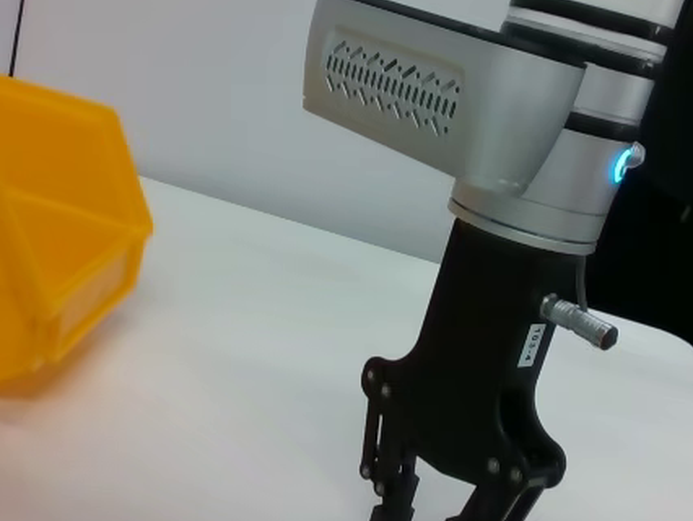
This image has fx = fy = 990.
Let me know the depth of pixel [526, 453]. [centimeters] Around 34.2 cm.
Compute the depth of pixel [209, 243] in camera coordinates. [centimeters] Somewhere near 71.2 cm.
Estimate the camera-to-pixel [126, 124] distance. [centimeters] Maybe 82.8 cm.
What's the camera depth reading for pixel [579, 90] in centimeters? About 29.9 cm.
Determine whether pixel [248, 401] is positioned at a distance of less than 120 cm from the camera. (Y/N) Y.
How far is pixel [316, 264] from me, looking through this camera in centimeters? Around 72.9 cm.
